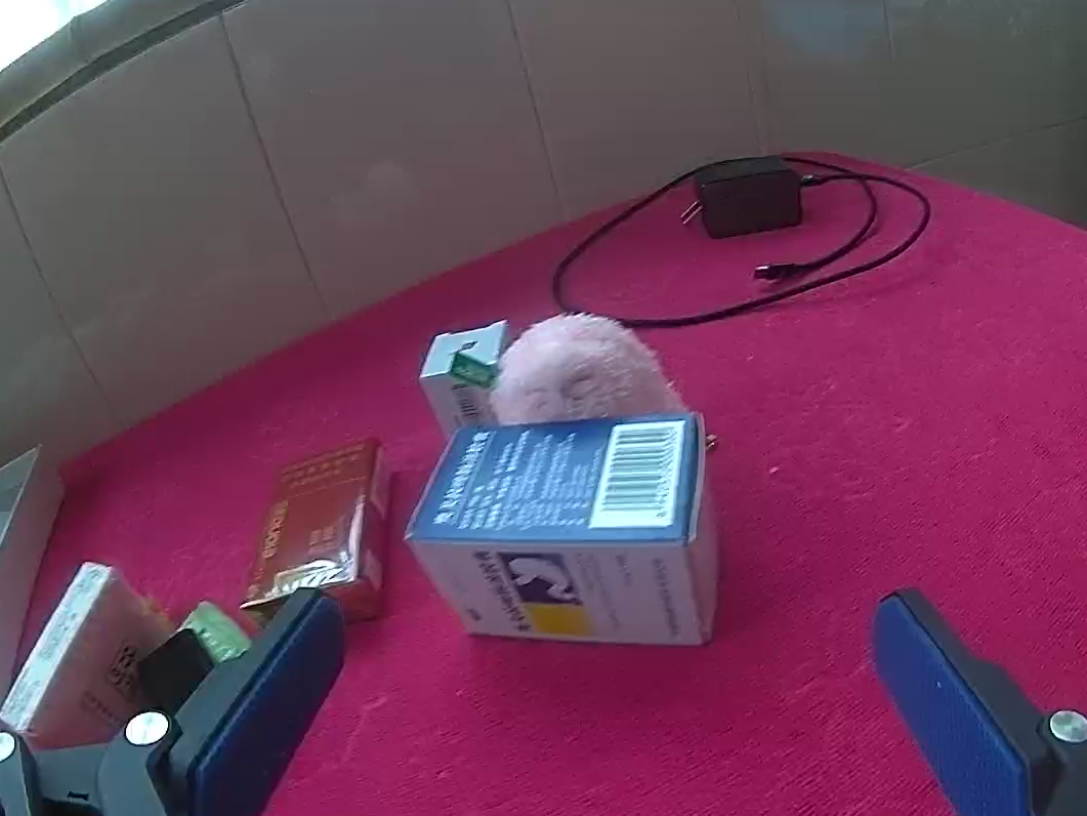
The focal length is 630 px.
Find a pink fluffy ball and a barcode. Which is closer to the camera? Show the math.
Pink fluffy ball: at (581, 370), depth ≈ 19.8 cm
Barcode: at (640, 476), depth ≈ 17.3 cm
Comparison: 17.3 < 19.8
Answer: barcode
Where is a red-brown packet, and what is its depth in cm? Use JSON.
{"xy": [320, 529], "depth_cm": 22.7}
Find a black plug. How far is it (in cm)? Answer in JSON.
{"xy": [176, 667], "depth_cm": 16.9}
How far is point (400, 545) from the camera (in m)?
0.24
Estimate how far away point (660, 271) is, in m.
0.39
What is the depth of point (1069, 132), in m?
0.76
